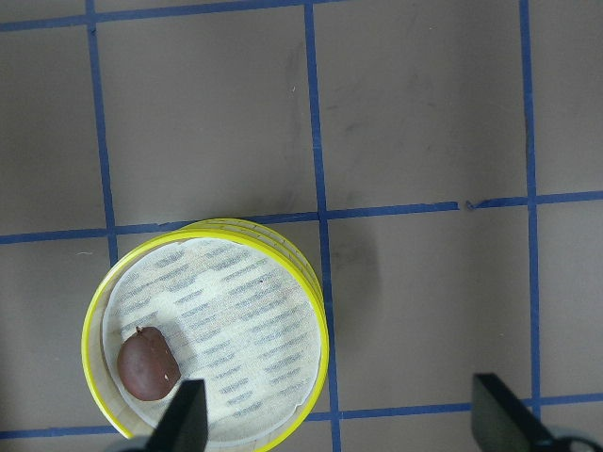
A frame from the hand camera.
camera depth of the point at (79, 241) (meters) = 0.508
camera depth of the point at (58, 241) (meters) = 0.509
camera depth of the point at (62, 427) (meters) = 0.529
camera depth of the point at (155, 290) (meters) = 0.423
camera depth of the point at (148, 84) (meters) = 0.491
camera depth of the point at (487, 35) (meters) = 0.481
